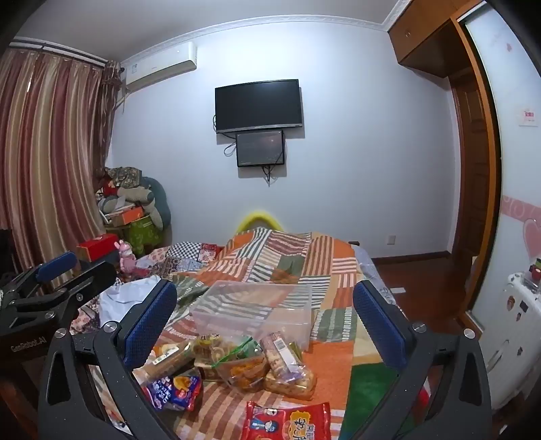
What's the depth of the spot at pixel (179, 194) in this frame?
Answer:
1.83 m
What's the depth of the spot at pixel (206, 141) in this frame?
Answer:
1.68 m
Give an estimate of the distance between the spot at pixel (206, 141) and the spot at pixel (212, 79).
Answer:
0.60 m
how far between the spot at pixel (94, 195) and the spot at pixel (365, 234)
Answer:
2.55 m
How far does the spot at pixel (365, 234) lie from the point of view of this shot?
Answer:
1.74 m
